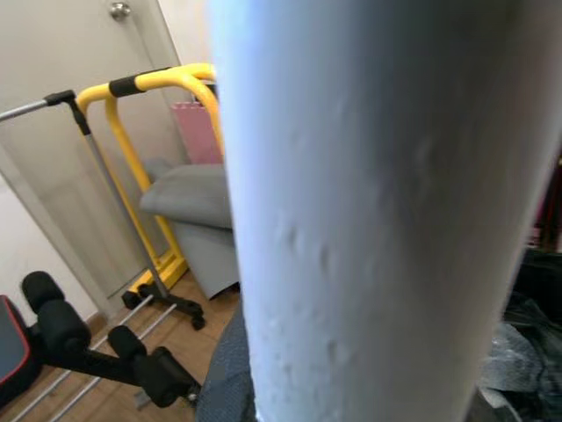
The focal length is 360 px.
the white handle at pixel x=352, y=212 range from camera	6.5 cm
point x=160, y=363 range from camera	85.4 cm
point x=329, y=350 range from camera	7.7 cm
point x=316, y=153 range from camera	6.3 cm
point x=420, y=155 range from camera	6.1 cm
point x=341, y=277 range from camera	7.1 cm
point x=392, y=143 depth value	6.0 cm
